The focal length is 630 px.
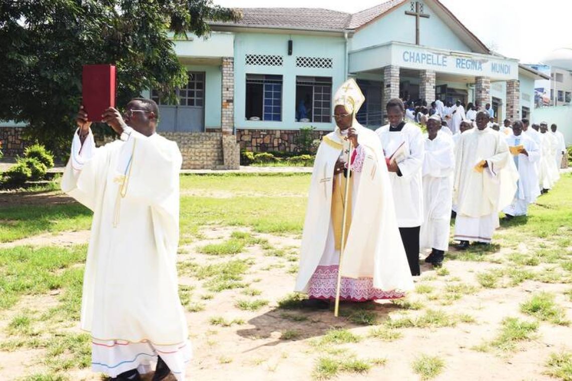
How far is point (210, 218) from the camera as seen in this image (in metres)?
11.7

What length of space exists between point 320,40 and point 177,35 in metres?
10.0

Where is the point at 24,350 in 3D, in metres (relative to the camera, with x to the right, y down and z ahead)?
(-1.99, 1.22, 4.80)

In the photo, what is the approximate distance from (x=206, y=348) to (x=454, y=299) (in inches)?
107

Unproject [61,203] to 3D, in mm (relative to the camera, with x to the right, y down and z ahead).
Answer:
(-4859, 288, 13734)

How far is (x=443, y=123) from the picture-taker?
620 inches

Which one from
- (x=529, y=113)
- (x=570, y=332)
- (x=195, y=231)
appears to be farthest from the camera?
(x=529, y=113)

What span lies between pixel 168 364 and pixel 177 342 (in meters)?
0.15

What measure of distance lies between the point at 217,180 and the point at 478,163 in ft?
36.7

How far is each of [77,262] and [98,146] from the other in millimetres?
15313

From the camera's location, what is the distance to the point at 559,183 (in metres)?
21.1

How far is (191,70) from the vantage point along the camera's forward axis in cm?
2694

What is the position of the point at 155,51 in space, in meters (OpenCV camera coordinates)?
(-2.80, -2.98, 13.55)

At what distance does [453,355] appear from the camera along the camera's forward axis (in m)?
4.65

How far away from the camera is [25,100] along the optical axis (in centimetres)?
1316

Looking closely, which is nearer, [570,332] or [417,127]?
[570,332]

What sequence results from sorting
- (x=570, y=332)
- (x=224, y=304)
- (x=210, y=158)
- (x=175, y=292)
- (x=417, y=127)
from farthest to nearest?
(x=210, y=158)
(x=417, y=127)
(x=224, y=304)
(x=570, y=332)
(x=175, y=292)

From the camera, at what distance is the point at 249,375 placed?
4273mm

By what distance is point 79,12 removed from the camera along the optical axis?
40.9 ft

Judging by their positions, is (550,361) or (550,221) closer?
(550,361)

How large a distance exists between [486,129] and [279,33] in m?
18.6

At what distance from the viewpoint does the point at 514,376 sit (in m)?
4.21

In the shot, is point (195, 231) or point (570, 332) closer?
point (570, 332)
